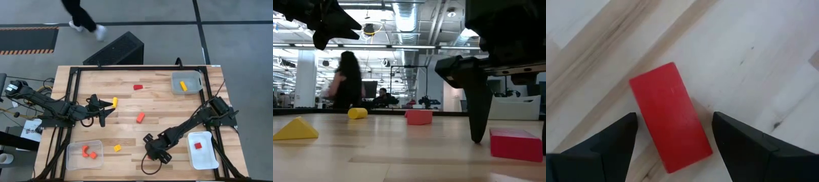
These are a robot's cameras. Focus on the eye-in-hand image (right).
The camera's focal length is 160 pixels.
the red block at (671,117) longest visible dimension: 5 cm
